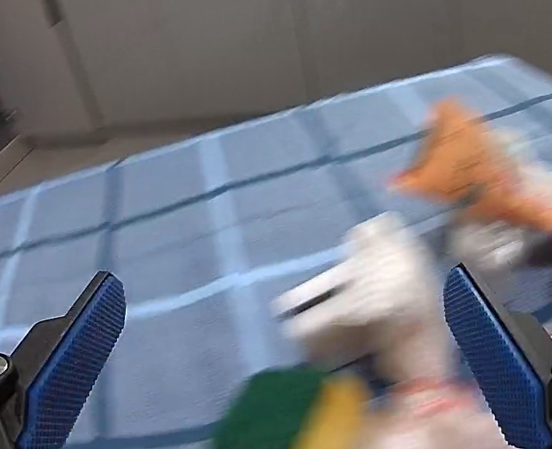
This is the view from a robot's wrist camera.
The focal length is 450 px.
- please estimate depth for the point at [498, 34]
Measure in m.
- 1.038 m
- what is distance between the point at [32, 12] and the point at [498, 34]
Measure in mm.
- 1502 mm
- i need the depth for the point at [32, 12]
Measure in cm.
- 127.4 cm
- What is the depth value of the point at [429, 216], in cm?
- 32.0 cm
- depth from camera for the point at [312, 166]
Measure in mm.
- 391 mm
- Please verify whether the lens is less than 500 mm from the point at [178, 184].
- yes
